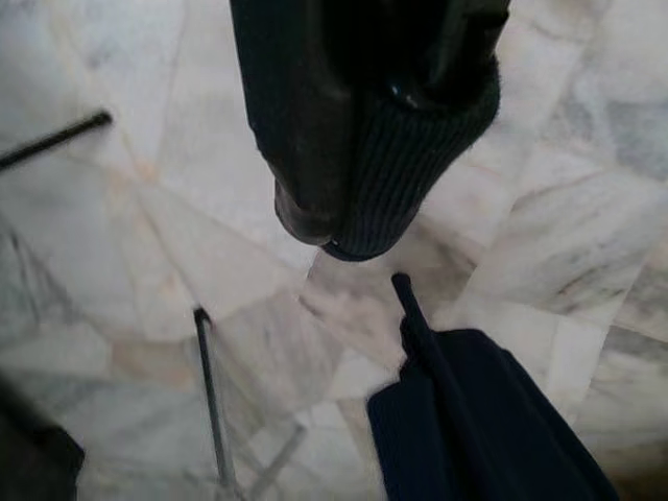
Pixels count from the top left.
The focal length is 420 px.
How far is the thin black rod at pixel (412, 314) from me, looking through this camera? A rough figure will do.
=> From the lens, the thin black rod at pixel (412, 314) is about 66 centimeters away.
Q: distance between the thin black rod at pixel (412, 314) and point (494, 168)? A rough figure will do.
=> In the real scene, the thin black rod at pixel (412, 314) and point (494, 168) are separated by 30 centimeters, point to point.
I need to know which is nearer the camera, point (494, 168) or point (447, 284).
=> Of point (494, 168) and point (447, 284), nearest the camera position is point (494, 168).
What's the as-the-crow-flies distance from point (610, 62) to point (128, 133)? A rough figure will do.
=> Between point (610, 62) and point (128, 133), the distance is 78 centimeters.
From this vantage point, how far off is point (208, 95)? A rough figure will do.
=> The z-distance from the camera to point (208, 95) is 66 centimeters.
